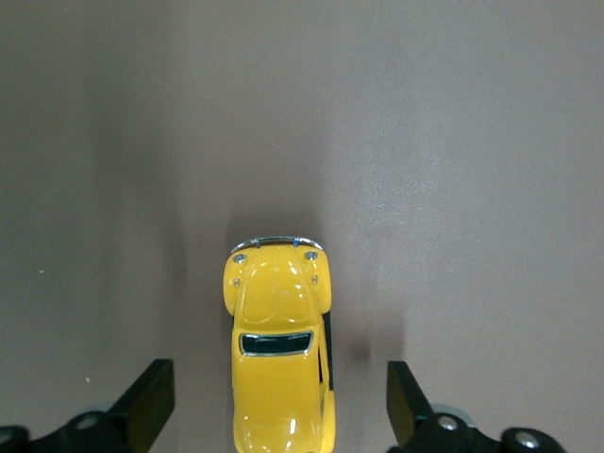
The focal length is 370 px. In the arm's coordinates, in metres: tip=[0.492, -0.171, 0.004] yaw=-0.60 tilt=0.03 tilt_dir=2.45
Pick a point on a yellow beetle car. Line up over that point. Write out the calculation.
Yellow beetle car: pixel (277, 280)
Spot straight below the gripper: (281, 368)
Error right in the image: about 0.000 m
Error up in the image: about 0.044 m
Image right, in the arm's axes = (cos(yaw), sin(yaw)) = (cos(-0.60), sin(-0.60)) = (0.825, -0.565)
Image up, in the arm's axes = (-sin(yaw), cos(yaw)) = (0.565, 0.825)
Move = error right * image right + error up * image up = 0.000 * (0.825, -0.565) + 0.044 * (0.565, 0.825) = (0.025, 0.036) m
Goal = tip + move = (0.492, -0.171) + (0.025, 0.036) = (0.517, -0.135) m
Length of the move = sqrt(0.025^2 + 0.036^2) = 0.044 m
Lined up already (within 0.02 m)? 0.044 >= 0.02, so no
